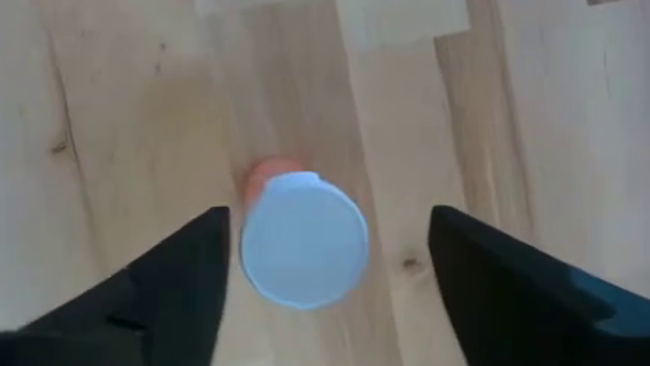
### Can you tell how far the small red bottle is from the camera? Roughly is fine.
10 cm

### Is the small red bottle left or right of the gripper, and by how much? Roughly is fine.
left by 1 cm

